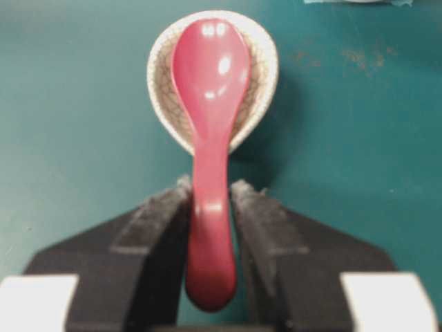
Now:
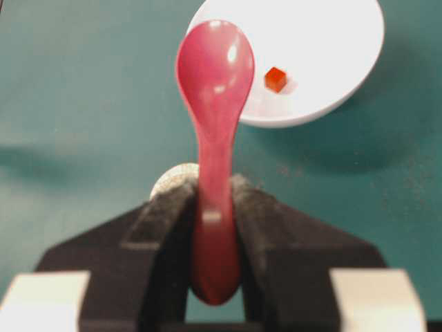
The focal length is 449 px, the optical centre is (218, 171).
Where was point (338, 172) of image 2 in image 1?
[438, 64]
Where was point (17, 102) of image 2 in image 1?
out of view
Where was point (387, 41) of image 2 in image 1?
out of view
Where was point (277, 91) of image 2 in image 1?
out of view
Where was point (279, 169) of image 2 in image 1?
[350, 51]
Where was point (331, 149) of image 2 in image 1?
[426, 37]
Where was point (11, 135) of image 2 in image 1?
out of view
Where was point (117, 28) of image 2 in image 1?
out of view
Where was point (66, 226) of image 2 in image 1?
[17, 87]
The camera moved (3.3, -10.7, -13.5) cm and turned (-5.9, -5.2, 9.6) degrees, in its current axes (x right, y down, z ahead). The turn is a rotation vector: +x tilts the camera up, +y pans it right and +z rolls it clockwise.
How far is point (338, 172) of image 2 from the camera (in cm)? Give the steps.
In image 1: (438, 64)
Lens distortion: small
Without the rotation = (438, 64) rotated by (5.9, 5.2, -9.6) degrees = (473, -35)
Parallax in y = -35 - 172 = -207 px
Pixels from centre = -35 - 171 = -206 px
Depth = (focal length · move down - pixels from centre · move ahead) / parallax = (449 · (-10.7) - (-206) · (-13.5)) / (-207) = (-4804.3 - 2781) / (-207) = -7585.3 / (-207) = 36.6 cm
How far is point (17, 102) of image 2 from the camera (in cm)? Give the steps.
In image 1: out of view, so can't triangulate
Depth ≈ 47.1 cm
